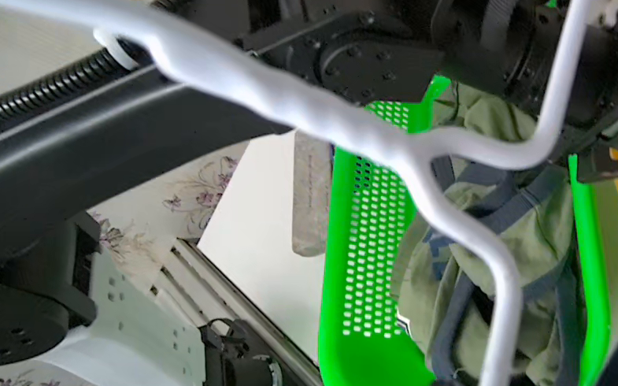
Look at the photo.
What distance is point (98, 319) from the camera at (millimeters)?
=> About 436 mm
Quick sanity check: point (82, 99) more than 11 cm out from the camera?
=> Yes
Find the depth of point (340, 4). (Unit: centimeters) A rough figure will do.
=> About 21 cm
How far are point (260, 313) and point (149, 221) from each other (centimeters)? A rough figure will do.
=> About 25 cm
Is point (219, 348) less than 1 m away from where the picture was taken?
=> Yes
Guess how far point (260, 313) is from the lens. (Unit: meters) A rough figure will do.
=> About 0.73 m
